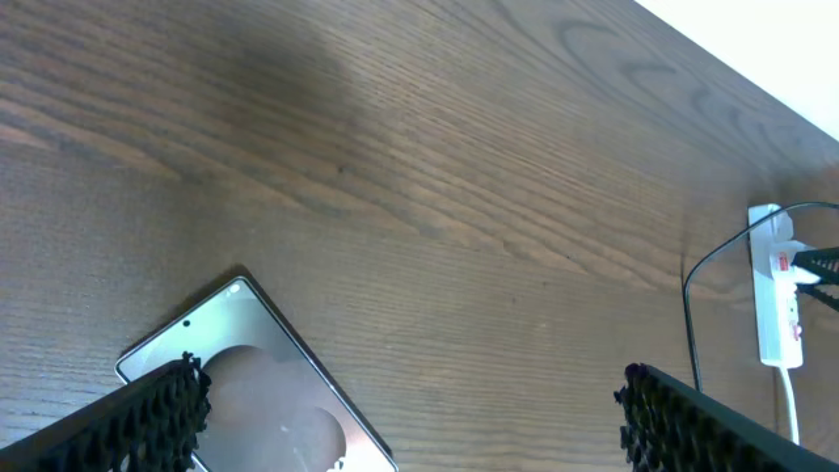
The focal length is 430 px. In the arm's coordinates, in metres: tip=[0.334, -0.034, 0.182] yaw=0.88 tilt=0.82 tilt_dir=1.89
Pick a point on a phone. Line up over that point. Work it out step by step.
Phone: at (286, 425)
Where the gripper would land: (269, 349)
Error right in the image: about 0.014 m
Error up in the image: about -0.043 m
Image right, in the arm's axes = (cos(yaw), sin(yaw)) = (cos(0.88), sin(0.88)) = (0.637, 0.771)
Image up, in the arm's axes = (-sin(yaw), cos(yaw)) = (-0.771, 0.637)
Move = error right * image right + error up * image up = 0.014 * (0.637, 0.771) + (-0.043) * (-0.771, 0.637) = (0.042, -0.017) m
Target = tip + move = (0.334, -0.034) + (0.042, -0.017) = (0.376, -0.051) m
Distance to move = sqrt(0.042^2 + (-0.017)^2) = 0.045 m
Lined up already (within 0.02 m)? 0.045 >= 0.02, so no
